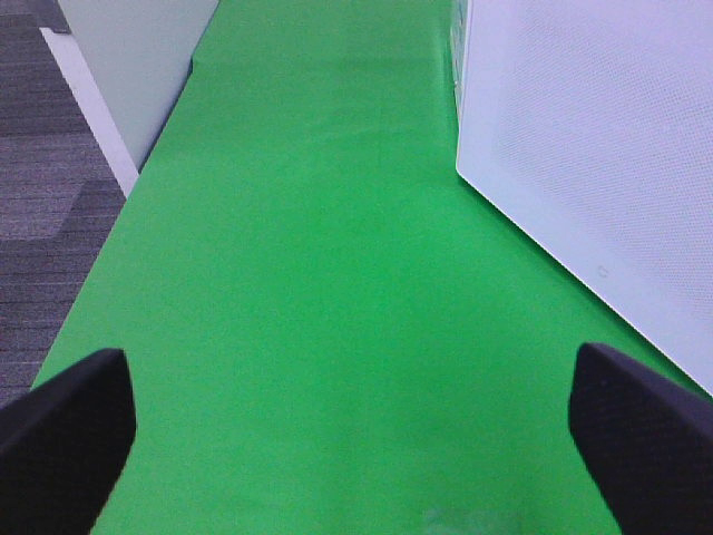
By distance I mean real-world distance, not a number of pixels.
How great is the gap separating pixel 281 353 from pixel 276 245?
115mm

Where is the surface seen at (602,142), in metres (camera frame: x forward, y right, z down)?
(0.363, 0.162, -0.066)

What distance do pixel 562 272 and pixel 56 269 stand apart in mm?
1577

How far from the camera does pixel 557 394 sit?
38.6cm

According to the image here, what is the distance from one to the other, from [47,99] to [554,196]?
2.398 metres

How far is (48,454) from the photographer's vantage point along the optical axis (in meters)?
0.090

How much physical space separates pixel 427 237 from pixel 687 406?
15.97 inches

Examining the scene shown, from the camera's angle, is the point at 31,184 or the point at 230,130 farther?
the point at 31,184

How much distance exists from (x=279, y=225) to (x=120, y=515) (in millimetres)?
264

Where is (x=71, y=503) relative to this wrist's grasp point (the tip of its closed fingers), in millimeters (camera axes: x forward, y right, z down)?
(-24, -49, 13)

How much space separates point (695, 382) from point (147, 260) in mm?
449

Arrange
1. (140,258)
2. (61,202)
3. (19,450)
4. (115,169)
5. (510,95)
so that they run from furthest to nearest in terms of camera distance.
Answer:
(61,202) → (115,169) → (140,258) → (510,95) → (19,450)

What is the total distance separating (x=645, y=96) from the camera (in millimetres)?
321

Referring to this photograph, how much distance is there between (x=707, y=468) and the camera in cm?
8.0

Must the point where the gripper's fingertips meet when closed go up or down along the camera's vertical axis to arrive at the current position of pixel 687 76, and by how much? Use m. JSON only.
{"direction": "up", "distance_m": 0.120}

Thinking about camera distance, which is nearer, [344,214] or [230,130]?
[344,214]

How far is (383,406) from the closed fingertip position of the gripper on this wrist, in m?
0.282

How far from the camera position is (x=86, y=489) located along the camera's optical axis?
0.332 ft

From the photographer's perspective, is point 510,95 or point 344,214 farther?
point 344,214

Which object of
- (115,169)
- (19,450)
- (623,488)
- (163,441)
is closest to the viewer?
(19,450)

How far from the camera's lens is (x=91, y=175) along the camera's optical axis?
1.919m

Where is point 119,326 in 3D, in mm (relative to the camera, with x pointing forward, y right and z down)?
(456, -193, 68)

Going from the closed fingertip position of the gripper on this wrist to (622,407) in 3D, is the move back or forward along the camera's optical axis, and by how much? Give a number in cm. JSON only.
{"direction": "back", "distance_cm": 1.9}

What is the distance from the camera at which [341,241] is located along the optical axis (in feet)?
1.641

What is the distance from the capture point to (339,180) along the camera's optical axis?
1.829 feet

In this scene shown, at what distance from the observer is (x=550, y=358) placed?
404mm

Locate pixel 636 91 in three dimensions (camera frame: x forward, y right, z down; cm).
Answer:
(32.5, 16.5, -8.9)
